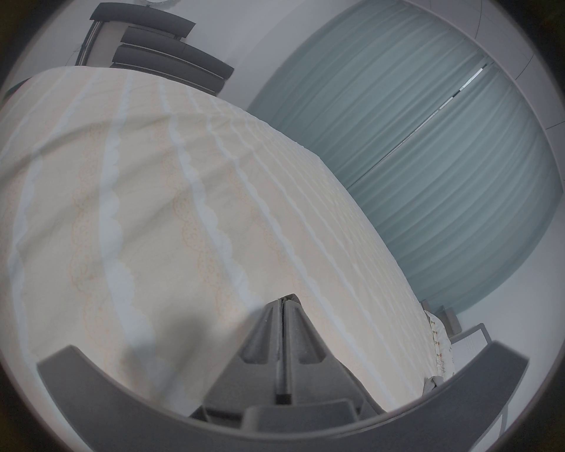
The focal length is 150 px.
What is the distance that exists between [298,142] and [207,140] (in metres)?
1.458

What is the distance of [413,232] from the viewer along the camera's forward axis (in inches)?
40.63

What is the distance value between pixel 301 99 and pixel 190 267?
182.7cm

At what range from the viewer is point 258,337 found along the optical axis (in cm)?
6.1

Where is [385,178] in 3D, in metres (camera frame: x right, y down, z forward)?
(0.860, -0.392, 1.082)

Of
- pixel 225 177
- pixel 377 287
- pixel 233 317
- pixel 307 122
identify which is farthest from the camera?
pixel 307 122

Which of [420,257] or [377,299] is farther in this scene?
[420,257]

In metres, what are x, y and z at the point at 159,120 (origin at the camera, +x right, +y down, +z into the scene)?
(-0.161, -0.139, 0.141)

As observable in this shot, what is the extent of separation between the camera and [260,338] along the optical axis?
6.1 centimetres

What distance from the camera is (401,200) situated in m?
1.046

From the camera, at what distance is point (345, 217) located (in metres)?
0.459

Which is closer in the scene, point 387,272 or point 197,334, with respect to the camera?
point 197,334

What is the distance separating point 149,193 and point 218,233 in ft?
0.214

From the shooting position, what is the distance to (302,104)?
4.293ft

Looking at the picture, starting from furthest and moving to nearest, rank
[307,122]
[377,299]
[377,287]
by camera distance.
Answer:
[307,122]
[377,287]
[377,299]

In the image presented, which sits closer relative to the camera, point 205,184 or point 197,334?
point 197,334

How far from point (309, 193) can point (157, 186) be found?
0.966 ft

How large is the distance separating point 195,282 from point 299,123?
1.702 meters

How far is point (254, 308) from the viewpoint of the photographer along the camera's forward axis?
4.09 inches

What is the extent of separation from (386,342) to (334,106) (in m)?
1.667

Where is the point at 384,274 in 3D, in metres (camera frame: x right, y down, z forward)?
(0.339, 0.159, 0.432)

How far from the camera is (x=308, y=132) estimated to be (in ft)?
4.428

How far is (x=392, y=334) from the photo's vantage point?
0.227 metres
